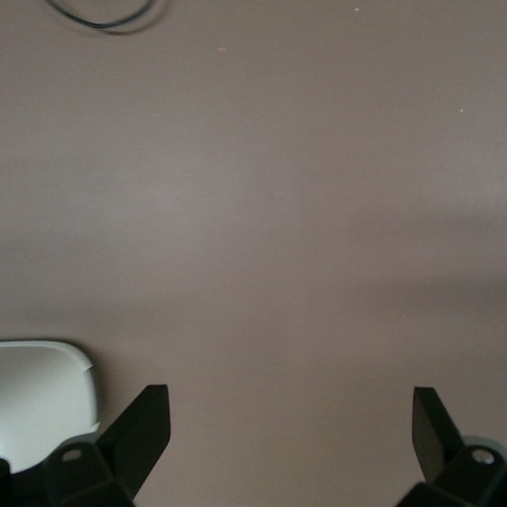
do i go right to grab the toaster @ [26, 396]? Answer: no
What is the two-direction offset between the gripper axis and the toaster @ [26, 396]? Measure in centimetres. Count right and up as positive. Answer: (-28.7, -10.4)
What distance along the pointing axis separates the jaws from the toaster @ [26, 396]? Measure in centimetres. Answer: 24.6
